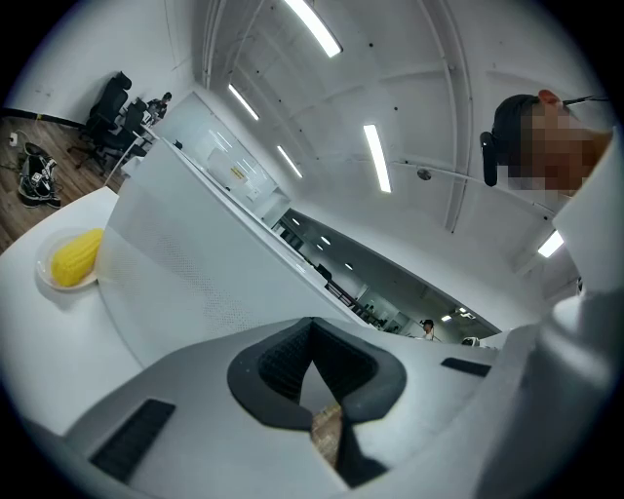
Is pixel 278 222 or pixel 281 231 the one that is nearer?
pixel 281 231

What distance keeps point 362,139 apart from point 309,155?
86.13 inches

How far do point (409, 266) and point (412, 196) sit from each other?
1.61 m

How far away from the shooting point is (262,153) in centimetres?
465.6

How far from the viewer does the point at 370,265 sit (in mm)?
5194

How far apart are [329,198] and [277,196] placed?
2.08 m

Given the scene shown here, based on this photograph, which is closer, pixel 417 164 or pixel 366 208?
pixel 417 164

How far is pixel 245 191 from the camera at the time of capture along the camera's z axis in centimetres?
475.6

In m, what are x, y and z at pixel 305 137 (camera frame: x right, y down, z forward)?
(-0.171, -3.472, 4.085)

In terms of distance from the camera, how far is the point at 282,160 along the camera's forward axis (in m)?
5.16

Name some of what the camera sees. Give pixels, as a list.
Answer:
- small plate [46,261]

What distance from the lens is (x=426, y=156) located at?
2010 mm

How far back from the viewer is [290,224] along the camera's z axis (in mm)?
5826

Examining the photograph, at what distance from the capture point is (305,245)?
5.91m

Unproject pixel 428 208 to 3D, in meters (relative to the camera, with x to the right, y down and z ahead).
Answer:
(2.674, -0.868, 2.773)

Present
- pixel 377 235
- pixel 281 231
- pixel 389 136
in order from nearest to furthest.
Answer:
pixel 389 136 → pixel 377 235 → pixel 281 231

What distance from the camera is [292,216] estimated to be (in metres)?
5.83

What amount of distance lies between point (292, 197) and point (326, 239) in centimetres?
225.7
